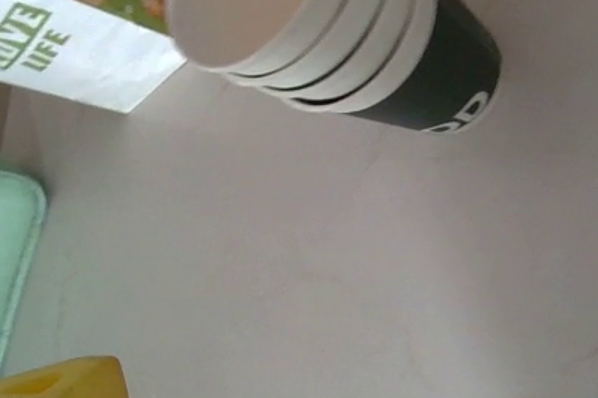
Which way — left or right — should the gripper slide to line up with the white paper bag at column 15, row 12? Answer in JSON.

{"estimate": "left"}

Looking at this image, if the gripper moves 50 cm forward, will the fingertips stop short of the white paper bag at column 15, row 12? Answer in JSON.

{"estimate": false}

